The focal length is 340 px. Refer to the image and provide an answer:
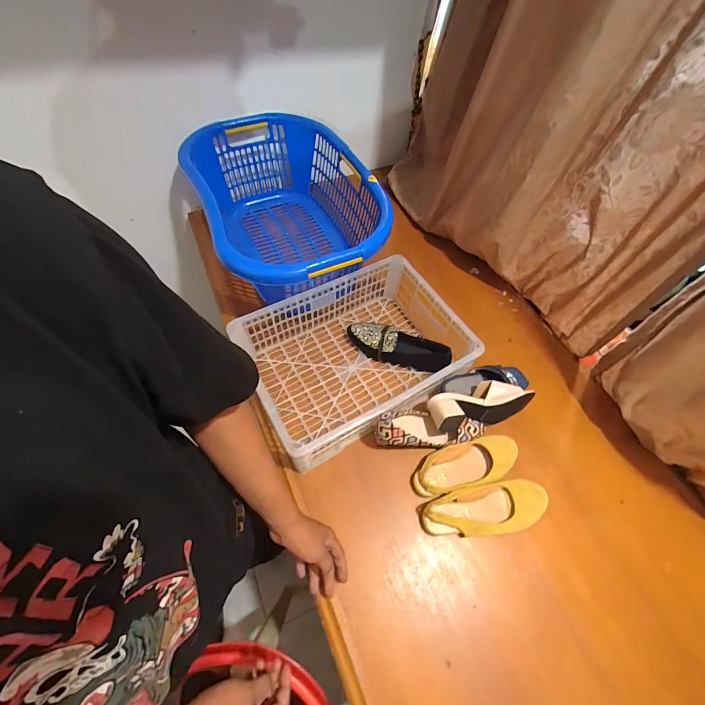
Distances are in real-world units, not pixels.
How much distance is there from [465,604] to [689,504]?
0.513 m

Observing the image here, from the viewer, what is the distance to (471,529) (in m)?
0.636

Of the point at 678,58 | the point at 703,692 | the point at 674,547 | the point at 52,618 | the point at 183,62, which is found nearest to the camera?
the point at 52,618

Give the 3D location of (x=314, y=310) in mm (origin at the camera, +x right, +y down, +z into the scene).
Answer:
(-89, -98, 794)

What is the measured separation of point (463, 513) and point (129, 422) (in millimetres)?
609

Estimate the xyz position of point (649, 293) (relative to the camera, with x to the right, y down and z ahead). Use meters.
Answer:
(0.546, -0.108, 0.625)

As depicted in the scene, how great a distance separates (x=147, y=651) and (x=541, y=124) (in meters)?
0.880

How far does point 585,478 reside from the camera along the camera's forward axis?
27.47 inches

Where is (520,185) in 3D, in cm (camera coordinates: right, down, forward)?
(34.6, -34.4, 70.0)

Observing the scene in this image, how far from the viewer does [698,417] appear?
1.897 ft

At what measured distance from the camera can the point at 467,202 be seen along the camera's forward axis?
83.9 cm

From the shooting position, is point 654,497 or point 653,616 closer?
point 653,616

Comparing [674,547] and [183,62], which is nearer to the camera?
[674,547]

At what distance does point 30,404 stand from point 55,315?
45 mm

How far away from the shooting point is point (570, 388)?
813 mm

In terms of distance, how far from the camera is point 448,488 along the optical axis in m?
0.658

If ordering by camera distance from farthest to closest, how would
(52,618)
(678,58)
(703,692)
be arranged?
(703,692) → (678,58) → (52,618)

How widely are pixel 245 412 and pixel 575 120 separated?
709 millimetres

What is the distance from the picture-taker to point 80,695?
9.60 inches

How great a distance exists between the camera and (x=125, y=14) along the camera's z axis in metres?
0.853

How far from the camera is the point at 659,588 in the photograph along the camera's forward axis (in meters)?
0.612

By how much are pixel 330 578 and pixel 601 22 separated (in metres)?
0.924

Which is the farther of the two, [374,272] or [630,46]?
[374,272]
